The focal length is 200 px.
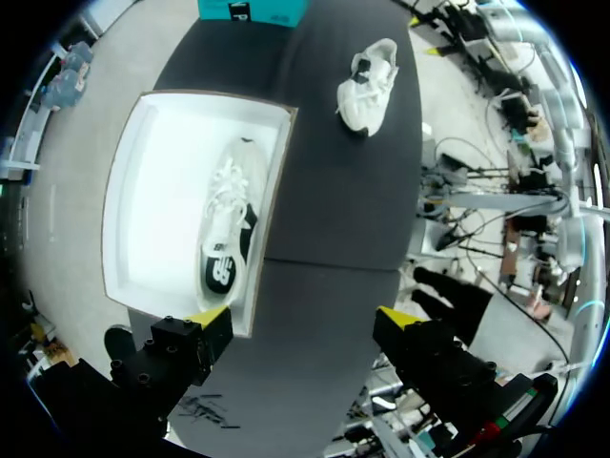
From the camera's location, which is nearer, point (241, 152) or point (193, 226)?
point (241, 152)

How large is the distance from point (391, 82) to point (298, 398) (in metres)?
0.875

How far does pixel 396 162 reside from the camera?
0.439 m

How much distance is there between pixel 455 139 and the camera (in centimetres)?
147.2

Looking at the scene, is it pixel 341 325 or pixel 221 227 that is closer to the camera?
pixel 221 227

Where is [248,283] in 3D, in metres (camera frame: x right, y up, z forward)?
(-0.094, -0.080, 0.312)

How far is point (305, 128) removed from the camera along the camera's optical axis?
0.373 metres

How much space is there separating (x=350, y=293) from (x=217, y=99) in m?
0.478

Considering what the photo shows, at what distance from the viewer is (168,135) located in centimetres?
29.8

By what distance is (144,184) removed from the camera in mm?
297

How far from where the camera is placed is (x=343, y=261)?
43.2 cm

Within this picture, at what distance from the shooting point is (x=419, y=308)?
59.16 inches

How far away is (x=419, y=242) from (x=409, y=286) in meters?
0.548

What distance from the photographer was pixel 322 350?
0.452 m

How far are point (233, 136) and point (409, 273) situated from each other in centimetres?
150.2

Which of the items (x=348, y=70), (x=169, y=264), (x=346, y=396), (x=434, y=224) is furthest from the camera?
(x=434, y=224)

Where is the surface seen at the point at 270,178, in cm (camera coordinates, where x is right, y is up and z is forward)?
(-5.8, 8.9, 31.1)

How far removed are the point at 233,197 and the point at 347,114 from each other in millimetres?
283

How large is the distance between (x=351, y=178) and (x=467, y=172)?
1378 millimetres

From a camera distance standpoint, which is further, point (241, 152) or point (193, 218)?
point (193, 218)

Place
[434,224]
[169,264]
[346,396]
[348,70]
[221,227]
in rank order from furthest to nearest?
[434,224]
[346,396]
[348,70]
[169,264]
[221,227]

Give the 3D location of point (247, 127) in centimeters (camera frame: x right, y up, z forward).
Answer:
(-11.5, 20.9, 34.1)

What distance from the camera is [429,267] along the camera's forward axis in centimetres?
148.0
